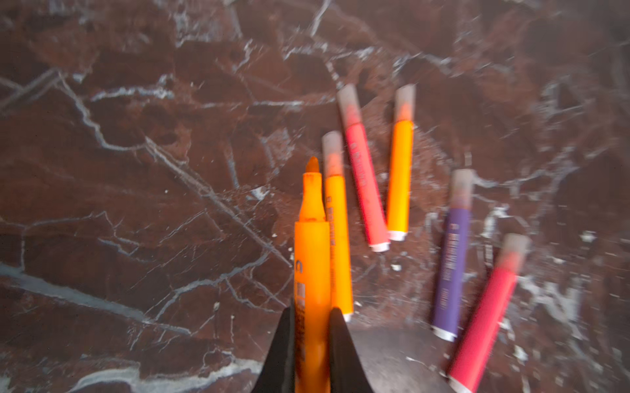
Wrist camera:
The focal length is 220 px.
Prompt: Suppose an object were set at the exact midpoint of the orange pen near (311, 281) and the purple pen near (456, 238). Would it show up right of the orange pen near (311, 281) in the image?
[A] no [B] yes
Response: [B] yes

Prompt: To push the purple pen near (456, 238) aside, should the gripper travel along the left or right part of the frame?
[A] right [B] left
Response: [A] right

Prompt: Sorting by position in the frame with the highest in the image listed first, which of the pale translucent pen cap near (331, 140) or the purple pen near (456, 238) comes first?
[A] the pale translucent pen cap [B] the purple pen
Response: [A] the pale translucent pen cap

